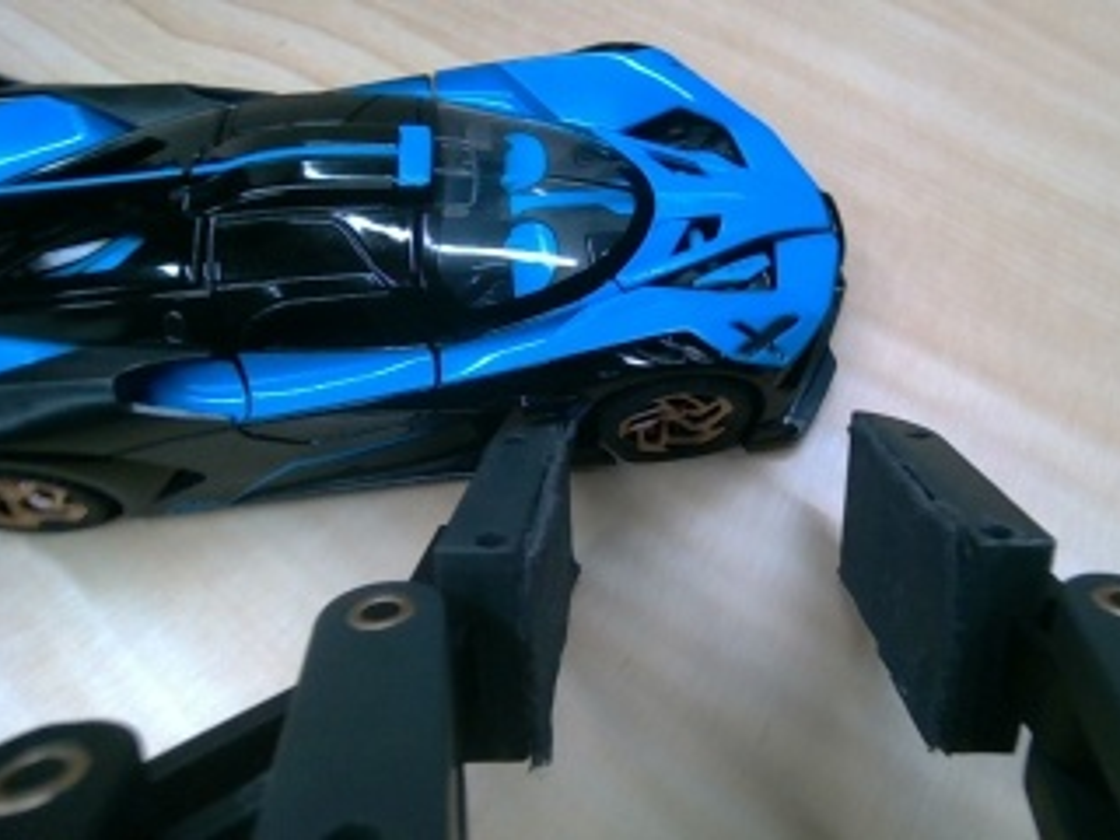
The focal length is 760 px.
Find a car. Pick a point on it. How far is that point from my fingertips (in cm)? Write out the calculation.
Where the fingertips would meet: pixel (706, 463), depth ≈ 11.2 cm
Car: pixel (253, 288), depth ≈ 9.8 cm
Ahead = object depth - fingertip depth = 9.8 - 11.2 = -1.4 cm
Right of the fingertips ≈ -5.9 cm
Down from the fingertips ≈ -2.3 cm
Straight-line distance = √(ahead² + right² + down²) = √((-1.4)² + (-5.9)² + (-2.3)²) = 6.5 cm
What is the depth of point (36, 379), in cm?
9.4
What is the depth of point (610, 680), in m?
0.104
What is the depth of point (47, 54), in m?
0.163
